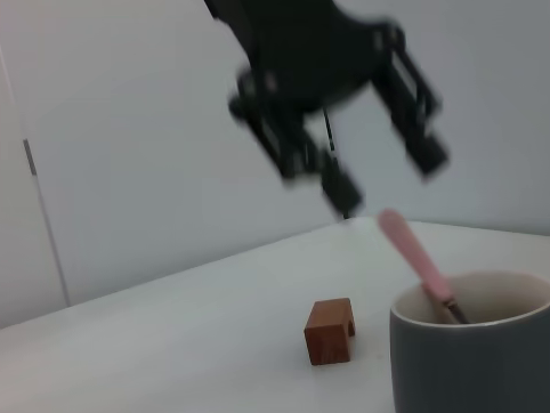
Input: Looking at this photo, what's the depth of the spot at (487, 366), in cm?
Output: Roughly 30.4 cm from the viewpoint.
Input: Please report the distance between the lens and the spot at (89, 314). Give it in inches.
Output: I'd estimate 31.4 in.
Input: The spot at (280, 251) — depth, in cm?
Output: Depth: 91.3 cm.
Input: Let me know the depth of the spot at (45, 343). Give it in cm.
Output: Depth: 71.8 cm.
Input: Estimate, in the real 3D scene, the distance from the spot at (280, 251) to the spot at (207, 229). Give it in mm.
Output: Best guess: 109 mm.
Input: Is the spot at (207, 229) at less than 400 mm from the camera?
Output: No
